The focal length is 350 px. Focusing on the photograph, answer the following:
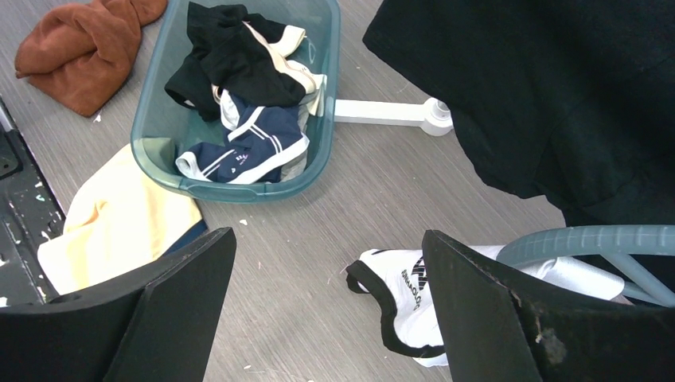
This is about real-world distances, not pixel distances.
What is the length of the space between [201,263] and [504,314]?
90mm

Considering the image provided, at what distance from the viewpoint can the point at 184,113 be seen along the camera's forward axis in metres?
0.521

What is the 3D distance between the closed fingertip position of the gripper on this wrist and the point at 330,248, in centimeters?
33.4

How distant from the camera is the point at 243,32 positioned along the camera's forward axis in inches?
18.13

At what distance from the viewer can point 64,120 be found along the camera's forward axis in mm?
512

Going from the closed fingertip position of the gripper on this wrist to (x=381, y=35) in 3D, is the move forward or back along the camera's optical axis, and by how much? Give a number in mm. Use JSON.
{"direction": "forward", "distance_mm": 107}

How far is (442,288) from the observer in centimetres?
12.6

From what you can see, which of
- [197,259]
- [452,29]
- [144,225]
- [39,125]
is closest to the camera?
[197,259]

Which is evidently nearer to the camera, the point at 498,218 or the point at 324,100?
the point at 324,100

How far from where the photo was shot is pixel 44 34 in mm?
514

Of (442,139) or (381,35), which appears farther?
(442,139)

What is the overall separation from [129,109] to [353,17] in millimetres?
411

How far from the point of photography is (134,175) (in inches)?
17.37

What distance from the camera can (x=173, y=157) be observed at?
0.492m

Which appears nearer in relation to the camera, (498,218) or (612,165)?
(612,165)

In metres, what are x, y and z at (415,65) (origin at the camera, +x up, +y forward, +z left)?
(0.097, 0.258, -0.062)

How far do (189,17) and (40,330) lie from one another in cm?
51.1

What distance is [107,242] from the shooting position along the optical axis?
446 mm

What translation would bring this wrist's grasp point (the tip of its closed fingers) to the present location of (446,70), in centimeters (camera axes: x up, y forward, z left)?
(10.7, 9.6, -8.4)

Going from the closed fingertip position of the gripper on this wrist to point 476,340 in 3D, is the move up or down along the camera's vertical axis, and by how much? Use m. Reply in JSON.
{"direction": "down", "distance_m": 0.023}

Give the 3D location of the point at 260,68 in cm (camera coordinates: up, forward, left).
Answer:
(18.0, 48.5, 10.3)

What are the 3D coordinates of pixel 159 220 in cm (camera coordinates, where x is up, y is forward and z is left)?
(-3.3, 44.8, 22.7)

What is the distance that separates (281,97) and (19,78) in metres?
0.423

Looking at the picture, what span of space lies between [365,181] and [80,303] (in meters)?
0.462

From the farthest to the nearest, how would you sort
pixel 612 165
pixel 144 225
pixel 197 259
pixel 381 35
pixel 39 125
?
pixel 39 125, pixel 144 225, pixel 381 35, pixel 612 165, pixel 197 259

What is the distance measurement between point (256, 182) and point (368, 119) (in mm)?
203

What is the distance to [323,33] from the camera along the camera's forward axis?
55.0cm
